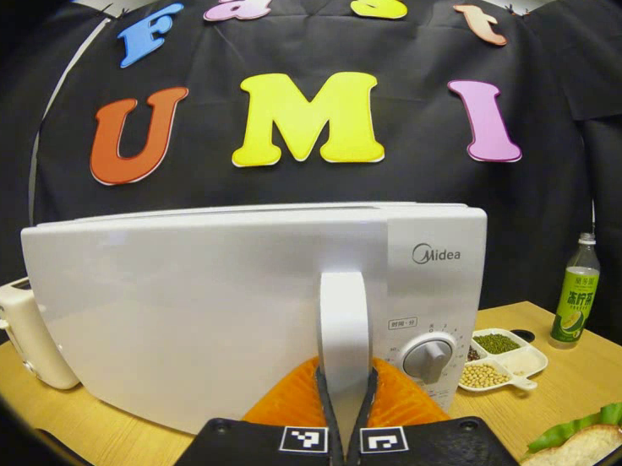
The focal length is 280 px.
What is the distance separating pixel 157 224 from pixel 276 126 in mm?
525

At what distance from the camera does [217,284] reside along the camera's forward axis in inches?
5.48

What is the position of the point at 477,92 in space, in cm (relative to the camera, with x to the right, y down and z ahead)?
(43.7, -45.4, 54.6)

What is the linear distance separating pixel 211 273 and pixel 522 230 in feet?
2.42

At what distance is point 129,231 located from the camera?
13.6 centimetres

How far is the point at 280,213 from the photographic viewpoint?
5.42 inches

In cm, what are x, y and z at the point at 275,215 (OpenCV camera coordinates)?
(-1.8, -1.0, 13.7)

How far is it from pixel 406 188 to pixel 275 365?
52.3 centimetres

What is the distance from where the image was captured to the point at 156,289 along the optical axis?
0.460 ft

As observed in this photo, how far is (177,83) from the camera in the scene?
0.56 meters

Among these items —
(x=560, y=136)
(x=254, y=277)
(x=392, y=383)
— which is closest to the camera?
(x=392, y=383)

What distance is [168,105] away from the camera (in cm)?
56.0

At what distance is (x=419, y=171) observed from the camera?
56.3 cm

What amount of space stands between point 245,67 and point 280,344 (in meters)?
0.73

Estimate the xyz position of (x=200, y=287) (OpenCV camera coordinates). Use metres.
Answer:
(-0.062, 0.033, 0.140)

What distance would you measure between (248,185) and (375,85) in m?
0.41

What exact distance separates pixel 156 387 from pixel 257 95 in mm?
666

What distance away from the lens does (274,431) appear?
6.6cm

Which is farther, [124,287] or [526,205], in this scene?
[526,205]

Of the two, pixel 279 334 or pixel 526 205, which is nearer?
pixel 279 334

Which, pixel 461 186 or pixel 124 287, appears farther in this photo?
pixel 461 186

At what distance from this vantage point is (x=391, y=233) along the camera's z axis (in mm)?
138

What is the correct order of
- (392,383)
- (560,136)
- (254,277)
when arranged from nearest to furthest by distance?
(392,383)
(254,277)
(560,136)
